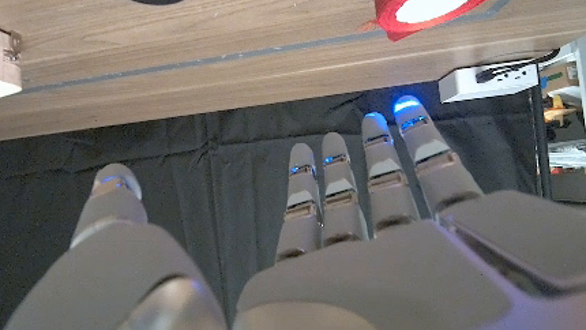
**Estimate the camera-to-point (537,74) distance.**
The camera is 684 millimetres from point (537,74).

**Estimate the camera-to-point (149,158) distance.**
The camera is 754 millimetres from point (149,158).

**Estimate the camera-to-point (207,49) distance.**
The camera is 389 millimetres from point (207,49).

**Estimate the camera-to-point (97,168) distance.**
The camera is 760 millimetres from point (97,168).

